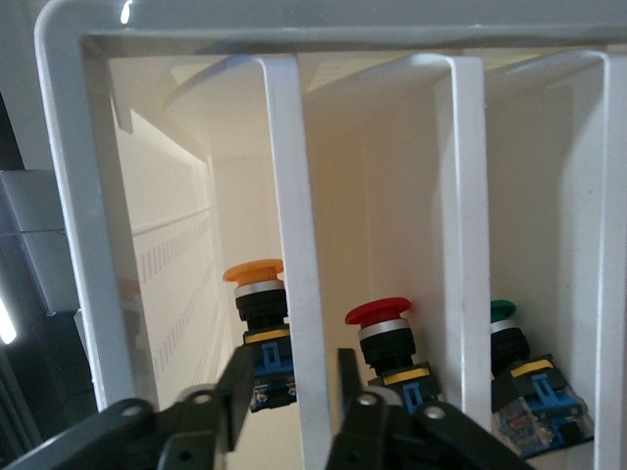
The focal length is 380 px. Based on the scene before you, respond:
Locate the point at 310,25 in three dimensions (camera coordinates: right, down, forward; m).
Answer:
(-0.002, -0.067, 0.119)

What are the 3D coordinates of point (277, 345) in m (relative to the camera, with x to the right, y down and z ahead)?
(-0.021, 0.056, 0.201)

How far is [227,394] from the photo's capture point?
12.7cm

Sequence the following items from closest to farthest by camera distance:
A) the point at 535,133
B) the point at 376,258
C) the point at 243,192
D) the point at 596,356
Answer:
the point at 596,356 < the point at 535,133 < the point at 376,258 < the point at 243,192

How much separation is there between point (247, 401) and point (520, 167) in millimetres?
181

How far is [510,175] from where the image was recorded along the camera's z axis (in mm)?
212

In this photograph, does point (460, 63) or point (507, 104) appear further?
point (507, 104)

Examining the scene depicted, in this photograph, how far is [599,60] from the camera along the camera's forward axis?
0.150 m

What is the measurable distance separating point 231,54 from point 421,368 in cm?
16.3

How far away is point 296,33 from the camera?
4.72 inches

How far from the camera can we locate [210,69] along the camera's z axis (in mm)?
137

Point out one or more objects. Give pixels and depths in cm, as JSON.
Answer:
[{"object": "green-capped button", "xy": [511, 349], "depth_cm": 20.7}, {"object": "white vertical bar", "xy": [299, 263], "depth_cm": 13.3}, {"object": "red-capped button", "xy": [383, 342], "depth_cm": 19.9}]

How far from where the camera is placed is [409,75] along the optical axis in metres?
0.147

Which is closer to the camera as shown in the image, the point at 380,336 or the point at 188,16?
the point at 188,16

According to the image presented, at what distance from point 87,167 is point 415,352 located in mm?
179

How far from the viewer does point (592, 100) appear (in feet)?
0.523

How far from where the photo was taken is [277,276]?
0.229 m

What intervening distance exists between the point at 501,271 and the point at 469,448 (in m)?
0.157
